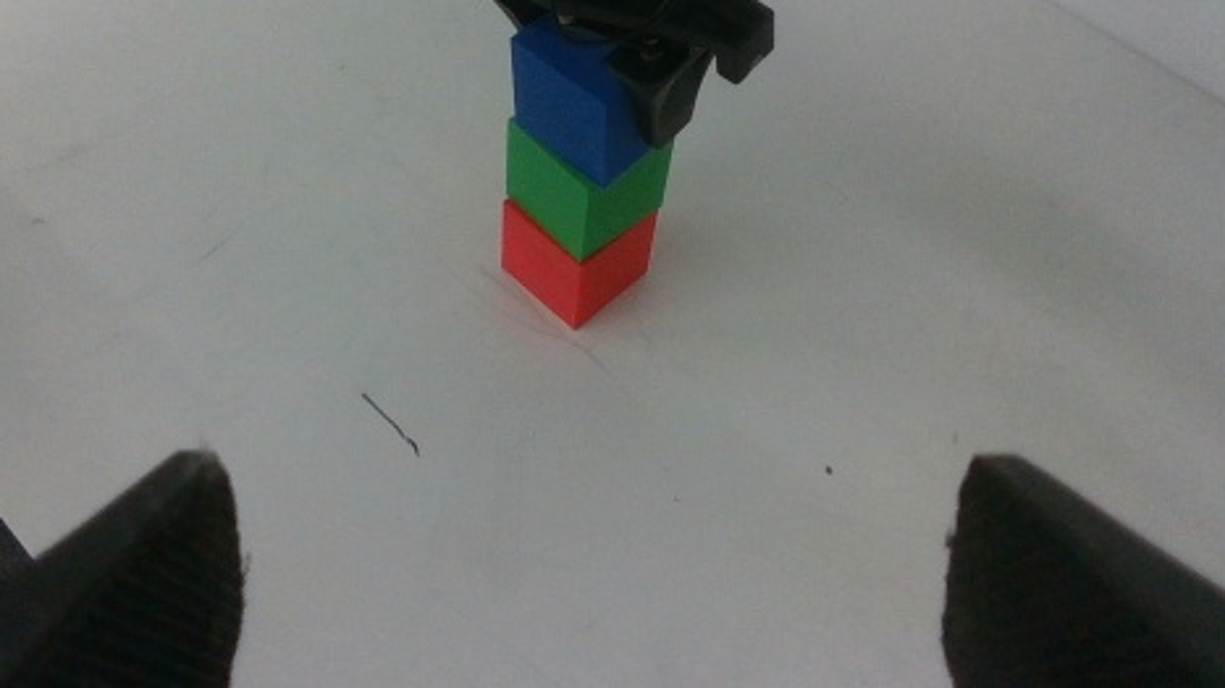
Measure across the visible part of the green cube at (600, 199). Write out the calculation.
Actual size ~ 6.6 cm
Opposite edges: (507, 183), (657, 209)
Apparent size = sqrt((657 - 507)**2 + (209 - 183)**2) = 152 px
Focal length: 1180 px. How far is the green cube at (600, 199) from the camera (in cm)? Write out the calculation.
Distance from the camera = focal length * actual size / apparent size = 1180 * 6.6 / 152 = 51.2 cm
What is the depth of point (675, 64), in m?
0.391
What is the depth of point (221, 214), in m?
0.577
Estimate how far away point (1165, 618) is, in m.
0.085
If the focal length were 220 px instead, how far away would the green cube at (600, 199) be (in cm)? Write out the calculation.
Distance from the camera = focal length * actual size / apparent size = 220 * 6.6 / 152 = 9.6 cm
